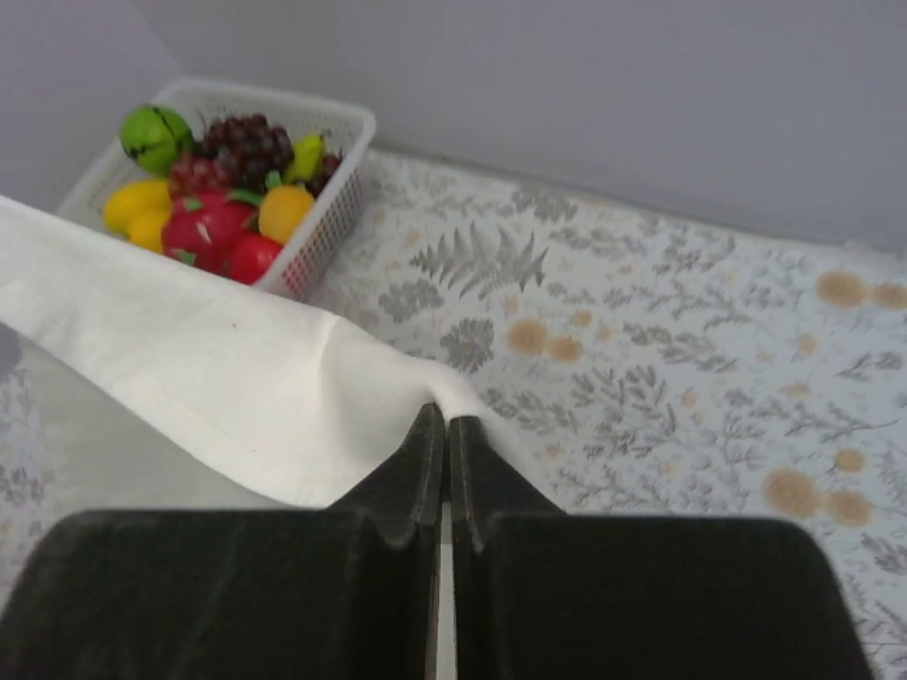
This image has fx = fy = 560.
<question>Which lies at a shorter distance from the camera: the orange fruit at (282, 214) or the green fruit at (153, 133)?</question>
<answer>The orange fruit</answer>
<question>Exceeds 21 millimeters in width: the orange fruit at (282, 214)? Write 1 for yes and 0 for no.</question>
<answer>1</answer>
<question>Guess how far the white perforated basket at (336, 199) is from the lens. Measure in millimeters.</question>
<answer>597 millimeters</answer>
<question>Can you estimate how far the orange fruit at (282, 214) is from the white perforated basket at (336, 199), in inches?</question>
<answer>2.4 inches</answer>
